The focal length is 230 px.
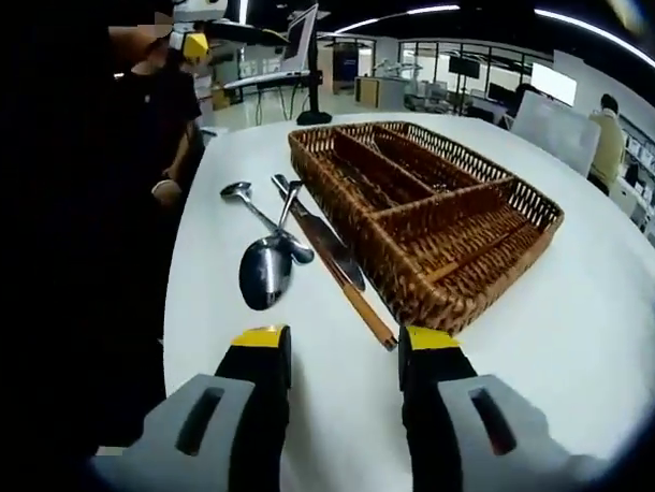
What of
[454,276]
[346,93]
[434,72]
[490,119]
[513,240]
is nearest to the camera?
[454,276]

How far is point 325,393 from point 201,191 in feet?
1.074

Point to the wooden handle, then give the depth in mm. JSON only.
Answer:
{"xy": [363, 305], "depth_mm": 165}

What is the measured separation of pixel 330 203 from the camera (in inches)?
8.95

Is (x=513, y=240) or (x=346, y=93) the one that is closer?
(x=513, y=240)

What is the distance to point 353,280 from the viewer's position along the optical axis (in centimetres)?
18.3

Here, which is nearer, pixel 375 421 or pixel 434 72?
pixel 375 421

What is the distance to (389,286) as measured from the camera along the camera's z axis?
15.6 centimetres

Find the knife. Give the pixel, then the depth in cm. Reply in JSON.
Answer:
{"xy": [318, 236], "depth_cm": 22.3}

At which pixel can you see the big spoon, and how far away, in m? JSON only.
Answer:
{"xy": [264, 273], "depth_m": 0.177}

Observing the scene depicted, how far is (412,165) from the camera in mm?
321

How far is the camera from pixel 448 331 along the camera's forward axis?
12.8 cm

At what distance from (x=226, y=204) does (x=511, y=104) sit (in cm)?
485.2

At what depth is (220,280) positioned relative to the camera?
18.7 cm

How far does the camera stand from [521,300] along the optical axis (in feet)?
0.497

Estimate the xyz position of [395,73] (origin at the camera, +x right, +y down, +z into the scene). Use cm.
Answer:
(155.5, -402.4, 401.5)

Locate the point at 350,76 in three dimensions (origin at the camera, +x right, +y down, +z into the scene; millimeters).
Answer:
(564, -4525, 4844)

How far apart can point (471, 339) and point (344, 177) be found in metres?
0.252

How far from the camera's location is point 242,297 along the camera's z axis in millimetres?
175

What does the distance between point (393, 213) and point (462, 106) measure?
191.74 inches

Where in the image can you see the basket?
[474, 298]
